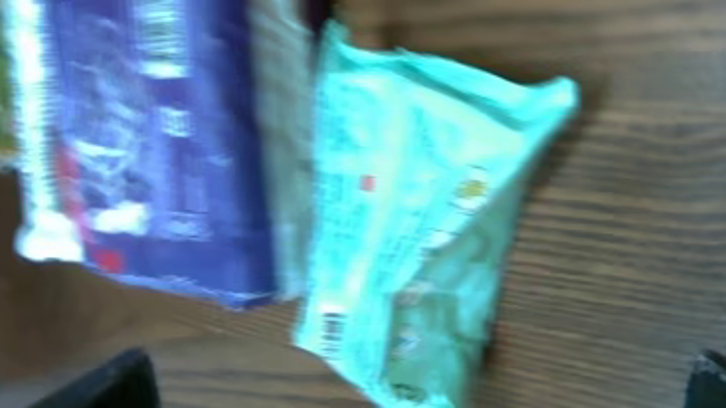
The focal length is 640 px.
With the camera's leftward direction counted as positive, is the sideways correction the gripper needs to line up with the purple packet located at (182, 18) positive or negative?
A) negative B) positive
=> B) positive
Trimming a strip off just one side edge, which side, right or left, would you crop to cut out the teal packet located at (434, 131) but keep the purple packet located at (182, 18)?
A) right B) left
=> A) right
